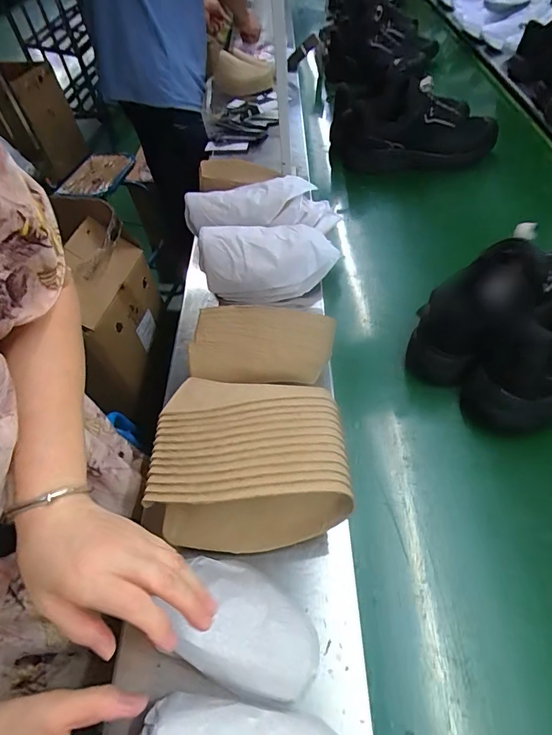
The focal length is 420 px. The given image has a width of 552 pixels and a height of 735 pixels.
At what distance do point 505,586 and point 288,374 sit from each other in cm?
32.6

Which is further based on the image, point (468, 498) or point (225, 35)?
point (225, 35)

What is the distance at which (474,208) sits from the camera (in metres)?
1.030

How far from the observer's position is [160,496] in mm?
391

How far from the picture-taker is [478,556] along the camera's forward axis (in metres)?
0.464

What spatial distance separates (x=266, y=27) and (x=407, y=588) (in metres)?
1.558

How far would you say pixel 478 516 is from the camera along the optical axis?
486 millimetres

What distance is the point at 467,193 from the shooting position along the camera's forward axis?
994 mm

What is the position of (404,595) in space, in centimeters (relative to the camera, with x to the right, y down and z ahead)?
(13.4, 23.8, 44.1)

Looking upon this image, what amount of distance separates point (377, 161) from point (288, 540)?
2.789ft

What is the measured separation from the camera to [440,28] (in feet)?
5.295

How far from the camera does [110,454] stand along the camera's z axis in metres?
0.561

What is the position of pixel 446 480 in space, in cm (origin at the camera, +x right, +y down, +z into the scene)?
(20.8, 13.9, 51.7)

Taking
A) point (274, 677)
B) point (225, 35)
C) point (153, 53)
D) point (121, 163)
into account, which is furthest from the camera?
point (121, 163)

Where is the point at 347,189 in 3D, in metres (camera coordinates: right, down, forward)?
(0.179, -0.445, 1.058)

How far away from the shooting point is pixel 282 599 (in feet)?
1.322

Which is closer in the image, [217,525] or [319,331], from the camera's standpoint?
[217,525]

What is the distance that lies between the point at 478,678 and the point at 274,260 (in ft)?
1.833

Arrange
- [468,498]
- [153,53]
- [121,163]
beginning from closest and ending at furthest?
[468,498] → [153,53] → [121,163]

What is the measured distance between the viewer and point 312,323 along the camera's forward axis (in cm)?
52.0

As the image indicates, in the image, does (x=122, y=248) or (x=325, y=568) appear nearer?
(x=325, y=568)

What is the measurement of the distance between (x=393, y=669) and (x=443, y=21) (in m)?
2.007

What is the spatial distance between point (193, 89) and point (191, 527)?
1261mm
